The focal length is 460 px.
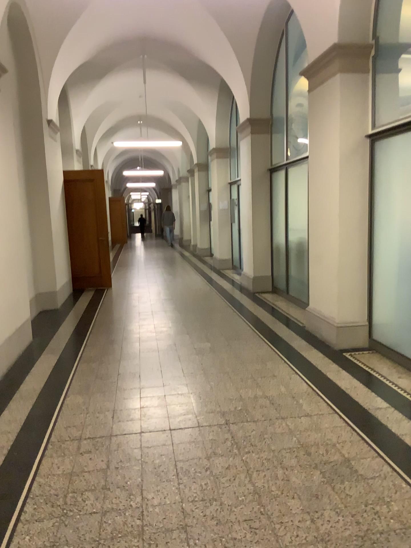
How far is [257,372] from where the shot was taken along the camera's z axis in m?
4.13

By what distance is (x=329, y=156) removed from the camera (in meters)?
4.77

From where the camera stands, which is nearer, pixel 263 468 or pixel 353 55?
pixel 263 468

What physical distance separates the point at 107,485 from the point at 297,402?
1589 mm

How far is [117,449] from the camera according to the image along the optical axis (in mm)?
2875

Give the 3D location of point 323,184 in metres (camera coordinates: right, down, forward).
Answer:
(1.26, -0.95, 4.93)

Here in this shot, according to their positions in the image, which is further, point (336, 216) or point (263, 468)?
point (336, 216)

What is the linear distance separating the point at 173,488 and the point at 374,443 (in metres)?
1.29

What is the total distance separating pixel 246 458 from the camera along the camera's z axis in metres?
2.72

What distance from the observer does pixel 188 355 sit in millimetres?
4645

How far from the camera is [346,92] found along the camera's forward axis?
4.53 meters

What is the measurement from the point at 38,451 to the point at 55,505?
601mm

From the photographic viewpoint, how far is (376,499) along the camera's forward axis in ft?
7.58

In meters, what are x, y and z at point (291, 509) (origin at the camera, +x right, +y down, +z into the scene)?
(0.42, 1.17, 2.25)

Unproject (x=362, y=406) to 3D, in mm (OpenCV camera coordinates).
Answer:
(1143, 988, 3352)

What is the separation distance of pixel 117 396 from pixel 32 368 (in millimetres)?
1190

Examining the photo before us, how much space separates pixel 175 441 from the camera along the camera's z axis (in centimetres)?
295

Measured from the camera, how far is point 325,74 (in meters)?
4.72

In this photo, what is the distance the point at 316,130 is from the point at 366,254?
1.46 m

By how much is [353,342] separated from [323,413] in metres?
1.62
